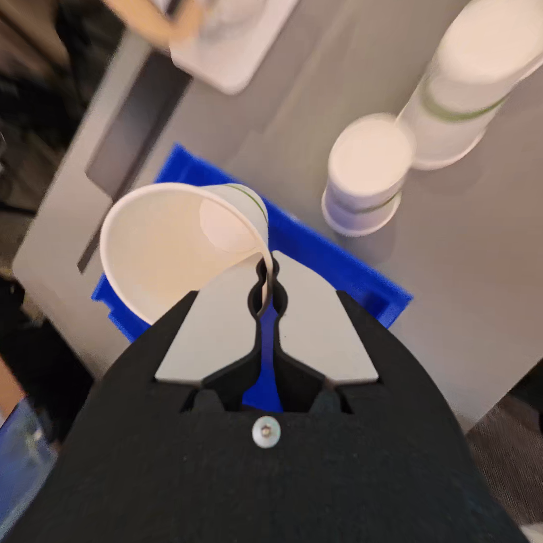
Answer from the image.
Farther one, point 540,211 or the white paper cup located at 173,249? Tell me briefly.
That's point 540,211.
Estimate depth: point 361,274. Tell me briefly.
Close to 8.5 inches.
Distance, point 540,211 to the white paper cup located at 173,249? Tell me briefly.
That's roughly 14.1 inches.
depth from camera for point 104,204
Tell me briefly.
I'd estimate 16.5 inches.
Point 541,61 and point 98,307: which of them is farther from the lens? Tell me briefly.
Probably point 98,307.
